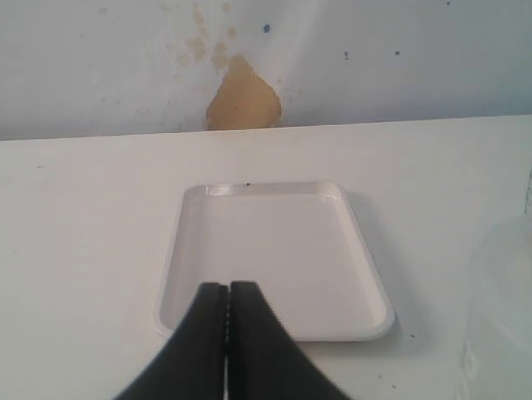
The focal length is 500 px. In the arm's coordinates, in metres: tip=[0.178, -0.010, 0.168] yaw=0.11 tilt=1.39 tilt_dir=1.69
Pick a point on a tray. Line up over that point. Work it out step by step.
Tray: at (272, 240)
Going straight down, the gripper lands: below the image
Offset right in the image ≈ 0.039 m
Offset up in the image ≈ 0.287 m
Image right, in the arm's axes = (cos(yaw), sin(yaw)) = (cos(0.11), sin(0.11)) = (0.994, 0.110)
Image up, in the arm's axes = (-sin(yaw), cos(yaw)) = (-0.110, 0.994)
Move = offset right × image right + offset up × image up = 0.039 × (0.994, 0.110) + 0.287 × (-0.110, 0.994) = (0.007, 0.290) m
Target = tip + move = (0.178, -0.010) + (0.007, 0.290) = (0.185, 0.280) m
Length of the move = √(0.007² + 0.290²) = 0.290 m
Lined up already (within 0.02 m)? 0.290 ≥ 0.02, so no
